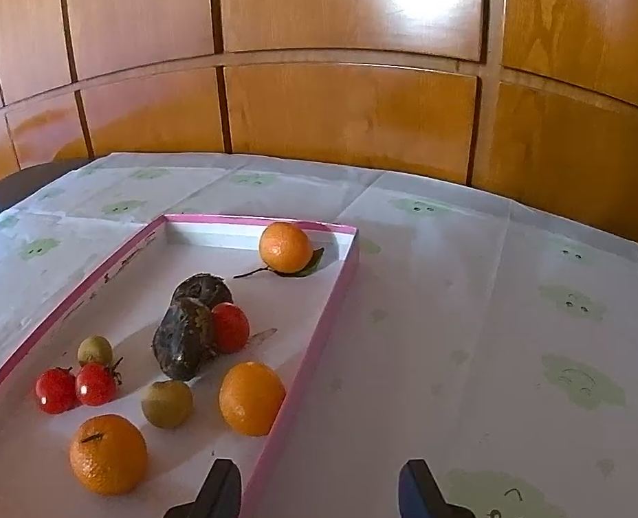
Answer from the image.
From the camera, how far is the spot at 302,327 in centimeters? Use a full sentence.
The camera is separated from the spot at 302,327 by 27.5 centimeters.
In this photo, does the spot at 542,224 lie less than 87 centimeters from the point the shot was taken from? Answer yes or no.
yes
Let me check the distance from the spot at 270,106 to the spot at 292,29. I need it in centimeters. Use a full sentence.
The actual distance between the spot at 270,106 and the spot at 292,29 is close to 12.3 centimeters.
